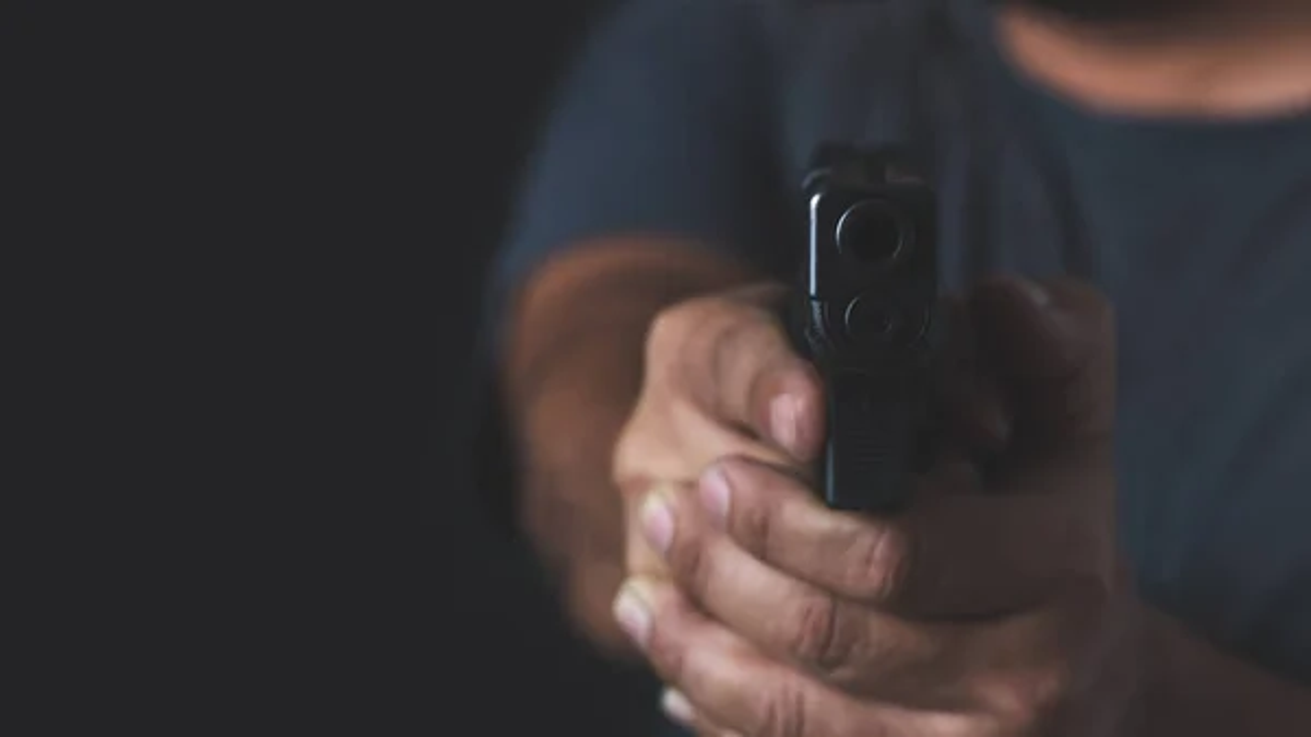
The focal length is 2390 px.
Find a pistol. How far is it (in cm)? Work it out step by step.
Position in the image: (872, 320)
Endpoints: (868, 149), (877, 508)
Size in the image = √((877 - 868)² + (508 - 149)²) = 359 px
Physical size ≈ 7.3 cm
Depth = focal length × physical size / size in the image = 2390 × 7.3 / 359 = 48.6 cm
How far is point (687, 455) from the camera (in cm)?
63.8
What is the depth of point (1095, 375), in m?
0.592
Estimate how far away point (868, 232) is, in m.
0.479
